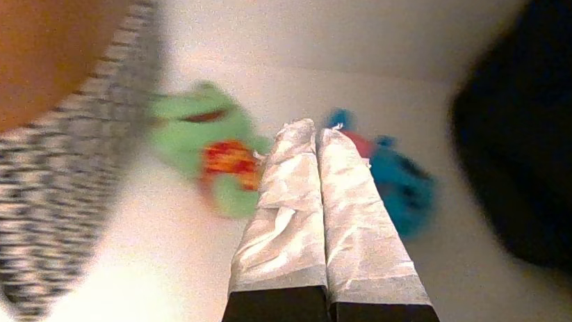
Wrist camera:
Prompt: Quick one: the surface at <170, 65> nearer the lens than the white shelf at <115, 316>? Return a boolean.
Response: False

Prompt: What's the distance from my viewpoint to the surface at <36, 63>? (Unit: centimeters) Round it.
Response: 26 centimeters

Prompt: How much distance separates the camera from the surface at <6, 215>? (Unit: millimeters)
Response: 305 millimeters

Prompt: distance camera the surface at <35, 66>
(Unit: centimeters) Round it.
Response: 26 centimeters

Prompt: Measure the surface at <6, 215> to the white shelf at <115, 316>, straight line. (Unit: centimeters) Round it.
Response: 16 centimeters

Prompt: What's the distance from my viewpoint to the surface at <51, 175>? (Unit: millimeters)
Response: 315 millimeters

